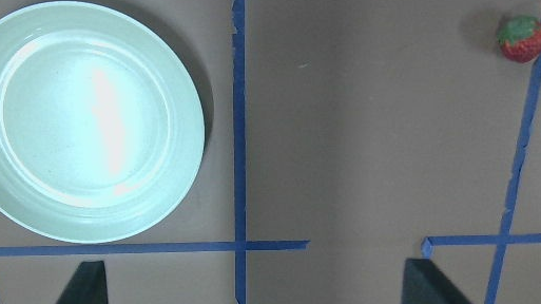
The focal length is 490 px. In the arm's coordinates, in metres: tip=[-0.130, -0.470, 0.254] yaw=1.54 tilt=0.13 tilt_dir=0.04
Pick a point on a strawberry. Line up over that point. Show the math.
Strawberry: at (522, 36)
Going straight down, the gripper lands at: (235, 95)
Error right in the picture ≈ 0.207 m
Error up in the picture ≈ 0.046 m
Picture right, in the arm's axes = (cos(yaw), sin(yaw)) = (cos(1.54), sin(1.54)) = (0.031, 1.000)
Picture up, in the arm's axes = (-sin(yaw), cos(yaw)) = (-1.000, 0.031)
Move = error right × picture right + error up × picture up = 0.207 × (0.031, 1.000) + 0.046 × (-1.000, 0.031) = (-0.040, 0.208) m
New position = tip + move = (-0.130, -0.470) + (-0.040, 0.208) = (-0.170, -0.262) m
Distance to move = √((-0.040)² + 0.208²) = 0.212 m
Lined up already (within 0.02 m)? 0.212 ≥ 0.02, so no
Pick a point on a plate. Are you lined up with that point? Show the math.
Plate: at (77, 113)
Going straight down, the gripper lands at: (235, 95)
Error right in the picture ≈ -0.128 m
Error up in the picture ≈ -0.011 m
Picture right, in the arm's axes = (cos(yaw), sin(yaw)) = (cos(1.54), sin(1.54)) = (0.031, 1.000)
Picture up, in the arm's axes = (-sin(yaw), cos(yaw)) = (-1.000, 0.031)
Move = error right × picture right + error up × picture up = -0.128 × (0.031, 1.000) + (-0.011) × (-1.000, 0.031) = (0.007, -0.128) m
New position = tip + move = (-0.130, -0.470) + (0.007, -0.128) = (-0.123, -0.598) m
Distance to move = √(0.007² + (-0.128)²) = 0.128 m
Lined up (within 0.02 m)? 0.128 ≥ 0.02, so no
